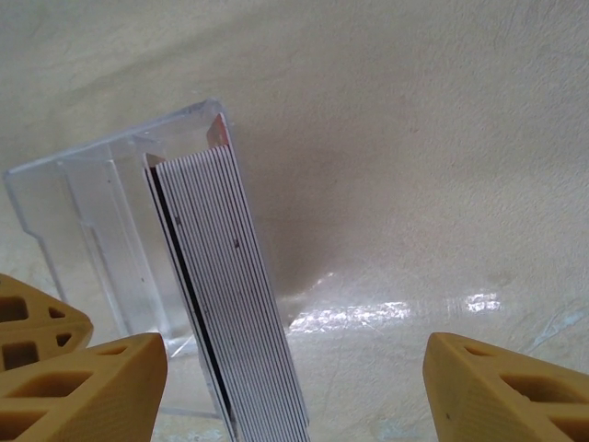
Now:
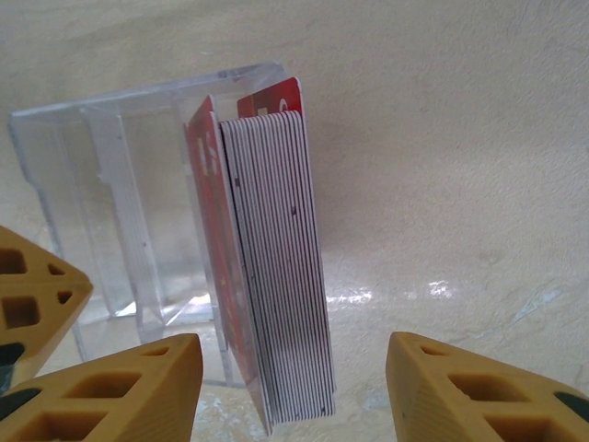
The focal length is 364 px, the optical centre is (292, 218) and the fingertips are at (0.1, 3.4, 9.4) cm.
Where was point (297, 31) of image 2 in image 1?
[280, 63]
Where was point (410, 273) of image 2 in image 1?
[415, 297]
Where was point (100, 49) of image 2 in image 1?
[100, 96]
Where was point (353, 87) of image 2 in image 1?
[339, 112]
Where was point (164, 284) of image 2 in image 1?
[170, 317]
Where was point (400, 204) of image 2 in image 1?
[398, 227]
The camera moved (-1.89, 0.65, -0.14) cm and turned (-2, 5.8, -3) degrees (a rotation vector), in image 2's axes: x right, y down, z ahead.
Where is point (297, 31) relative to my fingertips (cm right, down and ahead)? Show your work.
Same point in image 1: (280, 63)
Lens distortion: small
With the camera's turn undone = (280, 63) rotated by (2, -5.8, 3) degrees = (251, 45)
Disparity in x = 251 - 297 = -46 px
Pixels from centre = 251 - 292 = -41 px
Depth = (focal length * move right - pixels from centre * move ahead) / disparity = (364 * (-1.89) - (-41) * (-0.14)) / (-46) = (-687.96 - 5.74) / (-46) = -693.7 / (-46) = 15.1 cm
Right of the camera = (x - centre x) * depth / focal length = (297 - 292) * 15.1 / 364 = 0.2 cm
Down from the camera = (y - centre y) * depth / focal length = (31 - 218) * 15.1 / 364 = -7.8 cm
Offset = (right, down, depth) - fingertips = (0.2, -7.8, 15.1) - (0.1, 3.4, 9.4) = (0.1, -11.2, 5.7) cm
Would the fingertips close on that exact spot? no
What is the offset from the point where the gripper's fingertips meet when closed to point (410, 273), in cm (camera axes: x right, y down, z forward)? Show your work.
Same point in image 1: (415, 297)
Lens distortion: small
With the camera's turn undone = (415, 297) rotated by (2, -5.8, 3) degrees = (371, 287)
Disparity in x = 371 - 410 = -39 px
Pixels from centre = 371 - 292 = 79 px
Depth = (focal length * move right - pixels from centre * move ahead) / disparity = (364 * (-1.89) - 79 * (-0.14)) / (-39) = (-687.96 - (-11.06)) / (-39) = -676.9 / (-39) = 17.4 cm
Right of the camera = (x - centre x) * depth / focal length = (410 - 292) * 17.4 / 364 = 5.6 cm
Down from the camera = (y - centre y) * depth / focal length = (273 - 218) * 17.4 / 364 = 2.6 cm
Offset = (right, down, depth) - fingertips = (5.6, 2.6, 17.4) - (0.1, 3.4, 9.4) = (5.5, -0.8, 8.0) cm
Would the fingertips close on that exact spot? no
